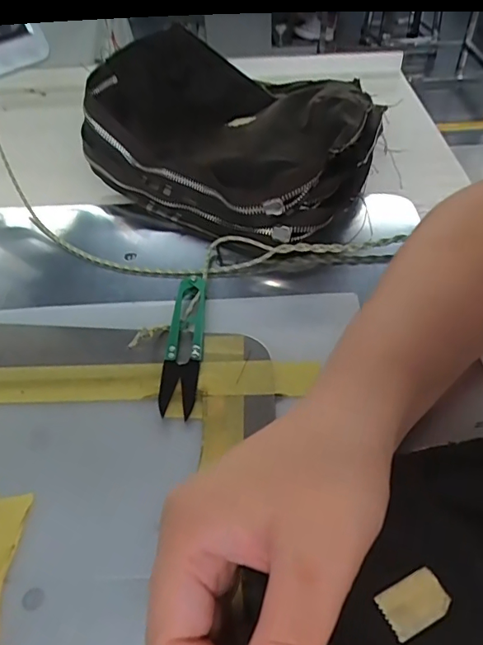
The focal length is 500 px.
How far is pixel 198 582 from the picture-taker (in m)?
0.15

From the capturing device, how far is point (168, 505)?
0.560ft

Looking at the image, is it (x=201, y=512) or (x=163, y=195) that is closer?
(x=201, y=512)

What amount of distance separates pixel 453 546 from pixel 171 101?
1.362 feet

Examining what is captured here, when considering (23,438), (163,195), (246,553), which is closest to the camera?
(246,553)

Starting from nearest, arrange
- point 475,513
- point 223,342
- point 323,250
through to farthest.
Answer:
point 475,513, point 223,342, point 323,250

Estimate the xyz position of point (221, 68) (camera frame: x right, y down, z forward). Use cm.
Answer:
(-1.9, -24.5, 48.1)

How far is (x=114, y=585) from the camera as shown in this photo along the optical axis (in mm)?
222

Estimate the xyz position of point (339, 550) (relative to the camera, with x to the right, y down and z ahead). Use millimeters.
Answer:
(30, 69, 151)

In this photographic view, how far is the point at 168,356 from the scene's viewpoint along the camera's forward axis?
0.30 meters

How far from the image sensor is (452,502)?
0.22m

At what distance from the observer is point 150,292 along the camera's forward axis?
348 mm

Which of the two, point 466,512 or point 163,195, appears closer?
point 466,512

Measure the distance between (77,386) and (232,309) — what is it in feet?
0.36

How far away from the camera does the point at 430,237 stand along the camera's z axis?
26.4 centimetres

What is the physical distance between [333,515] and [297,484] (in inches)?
0.56

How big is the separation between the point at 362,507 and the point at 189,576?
5.8 centimetres

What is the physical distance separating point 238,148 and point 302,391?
0.21 m

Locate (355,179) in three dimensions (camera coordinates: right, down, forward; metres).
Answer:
(0.083, -0.105, 0.364)

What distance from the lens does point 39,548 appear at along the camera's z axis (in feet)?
0.76

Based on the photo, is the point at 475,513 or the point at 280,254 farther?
the point at 280,254

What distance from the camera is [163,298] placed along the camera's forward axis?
0.34 metres

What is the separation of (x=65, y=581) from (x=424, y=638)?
154mm
